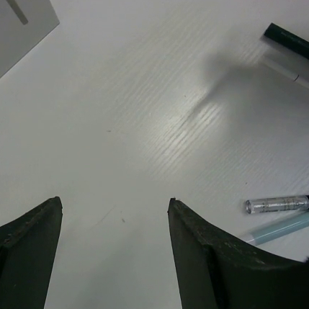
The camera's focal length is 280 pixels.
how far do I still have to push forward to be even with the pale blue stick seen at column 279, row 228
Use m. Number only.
0.050
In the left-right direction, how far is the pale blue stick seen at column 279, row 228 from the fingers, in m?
0.157 to the right
